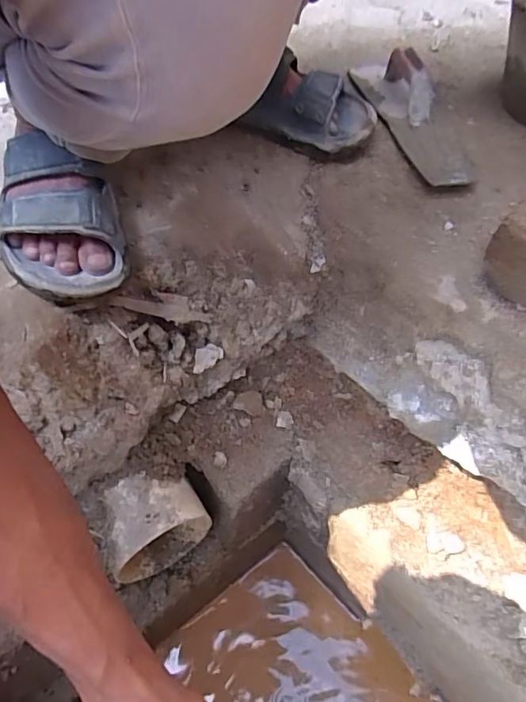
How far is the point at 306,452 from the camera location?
0.543m

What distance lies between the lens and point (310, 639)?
0.728 metres

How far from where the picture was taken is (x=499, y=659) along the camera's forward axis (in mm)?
433

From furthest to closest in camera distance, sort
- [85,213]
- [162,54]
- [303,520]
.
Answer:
[303,520] > [85,213] > [162,54]

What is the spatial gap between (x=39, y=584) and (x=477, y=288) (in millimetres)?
413

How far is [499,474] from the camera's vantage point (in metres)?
0.438

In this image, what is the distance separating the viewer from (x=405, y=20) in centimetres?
80.8

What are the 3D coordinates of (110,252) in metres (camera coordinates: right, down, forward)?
(-0.141, -0.091, 0.463)

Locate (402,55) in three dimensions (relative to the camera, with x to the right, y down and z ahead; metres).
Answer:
(0.173, -0.369, 0.624)

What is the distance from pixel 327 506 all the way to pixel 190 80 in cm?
45.3

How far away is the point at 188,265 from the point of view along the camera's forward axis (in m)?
0.504

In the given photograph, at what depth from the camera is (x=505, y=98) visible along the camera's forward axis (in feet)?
2.124

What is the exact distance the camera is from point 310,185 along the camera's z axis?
561 mm

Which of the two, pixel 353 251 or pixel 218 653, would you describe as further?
pixel 218 653

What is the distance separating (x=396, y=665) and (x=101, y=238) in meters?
0.651

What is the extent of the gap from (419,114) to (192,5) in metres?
0.506

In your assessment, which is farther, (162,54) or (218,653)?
(218,653)

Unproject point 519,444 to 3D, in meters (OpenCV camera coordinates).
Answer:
(0.215, 0.079, 0.420)

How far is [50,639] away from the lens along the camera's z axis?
0.949ft

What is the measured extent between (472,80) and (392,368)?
469mm

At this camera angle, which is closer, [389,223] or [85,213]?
[85,213]

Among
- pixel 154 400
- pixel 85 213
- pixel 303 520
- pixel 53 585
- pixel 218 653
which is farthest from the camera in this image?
pixel 218 653

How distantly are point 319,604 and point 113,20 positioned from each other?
2.547ft
